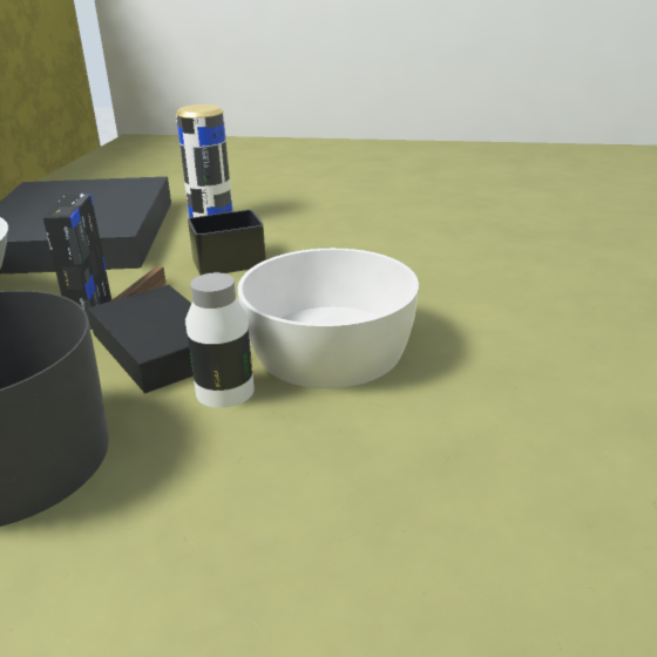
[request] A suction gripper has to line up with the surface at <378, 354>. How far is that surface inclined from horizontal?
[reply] 78°
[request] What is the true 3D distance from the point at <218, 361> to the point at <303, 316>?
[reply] 138 mm
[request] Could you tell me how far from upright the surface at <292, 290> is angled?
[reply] 11°
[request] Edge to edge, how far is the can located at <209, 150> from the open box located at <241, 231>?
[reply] 79 mm
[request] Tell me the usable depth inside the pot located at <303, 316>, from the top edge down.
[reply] 52 mm
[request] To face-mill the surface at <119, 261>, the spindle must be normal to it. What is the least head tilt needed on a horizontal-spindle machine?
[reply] 0°
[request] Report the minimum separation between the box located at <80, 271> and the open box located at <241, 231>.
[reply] 92 mm
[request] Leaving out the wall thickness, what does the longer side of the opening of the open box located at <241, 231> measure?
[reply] 66 mm
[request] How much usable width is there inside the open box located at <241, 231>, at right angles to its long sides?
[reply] 51 mm
